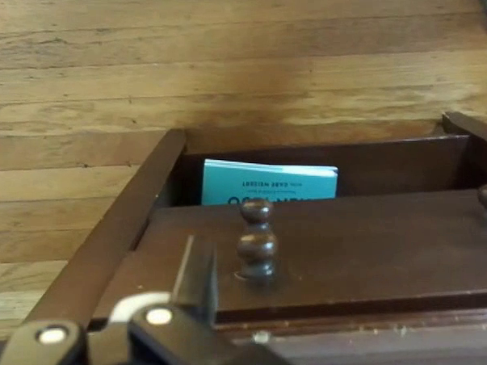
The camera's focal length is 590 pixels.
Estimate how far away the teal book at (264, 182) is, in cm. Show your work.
Real span ≈ 16.2 cm
Edges: (203, 182), (336, 182)
Apparent span = 336 - 203 = 133 px
Depth = focal length · real span / apparent span = 590 · 16.2 / 133 = 71.9 cm
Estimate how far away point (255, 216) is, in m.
0.459
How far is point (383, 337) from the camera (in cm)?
26.3
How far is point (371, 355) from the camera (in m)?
0.265
